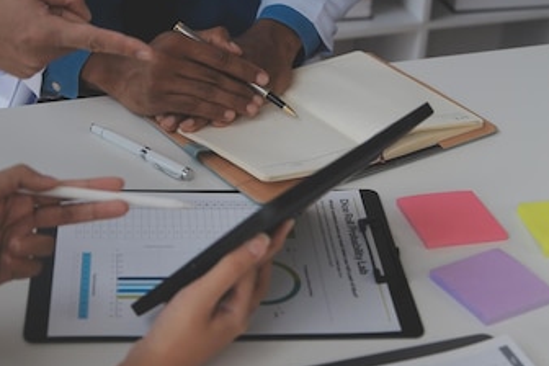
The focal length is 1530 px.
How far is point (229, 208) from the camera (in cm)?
136.9
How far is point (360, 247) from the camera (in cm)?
131.7
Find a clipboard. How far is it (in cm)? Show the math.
Position in the image: (293, 306)
Edges: (31, 286), (401, 270)
Size in pixels = sqrt((401 - 31)^2 + (286 - 270)^2) = 370 px
Real size: about 30.6 cm
Depth = focal length * real size / size in pixels = 1530 * 30.6 / 370 = 126.5 cm
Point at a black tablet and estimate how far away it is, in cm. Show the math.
Position in the image: (283, 208)
Edges: (133, 309), (430, 107)
Size in pixels = sqrt((430 - 133)^2 + (309 - 107)^2) = 359 px
Real size: about 26.7 cm
Depth = focal length * real size / size in pixels = 1530 * 26.7 / 359 = 113.8 cm
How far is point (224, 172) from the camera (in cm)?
142.7
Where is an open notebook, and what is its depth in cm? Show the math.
Position in the image: (335, 120)
Edges: (185, 146), (489, 123)
Size in pixels = sqrt((489 - 185)^2 + (146 - 123)^2) = 305 px
Real size: about 29.7 cm
Depth = focal length * real size / size in pixels = 1530 * 29.7 / 305 = 149.0 cm
